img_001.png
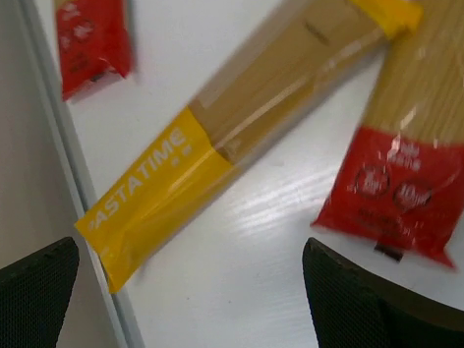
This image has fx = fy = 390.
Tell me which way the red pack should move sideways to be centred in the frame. left
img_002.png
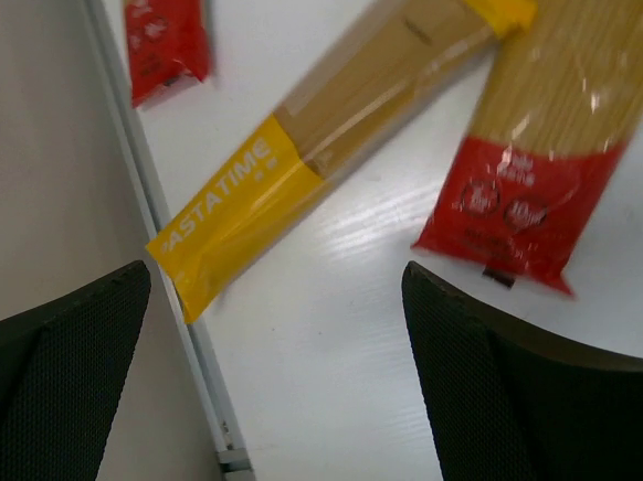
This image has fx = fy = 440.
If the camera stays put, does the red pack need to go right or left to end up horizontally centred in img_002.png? left
